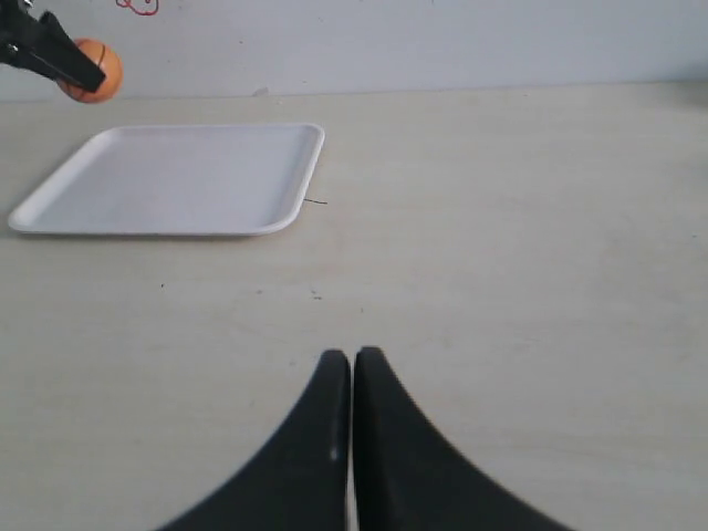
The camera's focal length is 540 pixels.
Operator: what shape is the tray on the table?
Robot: it's a rectangle with rounded corners.
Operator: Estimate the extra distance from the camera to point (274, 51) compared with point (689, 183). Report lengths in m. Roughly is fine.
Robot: 0.20 metres.
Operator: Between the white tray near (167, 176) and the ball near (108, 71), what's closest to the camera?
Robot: The ball.
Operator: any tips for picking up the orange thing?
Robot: grip it gently around its sides so it doesn't roll away
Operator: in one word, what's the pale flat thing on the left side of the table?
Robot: tray
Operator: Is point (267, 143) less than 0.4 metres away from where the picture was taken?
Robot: Nope.
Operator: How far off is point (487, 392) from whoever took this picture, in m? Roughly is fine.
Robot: 0.30 metres.
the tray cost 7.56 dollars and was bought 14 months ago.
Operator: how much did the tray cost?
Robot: the tray cost 7.56 dollars.
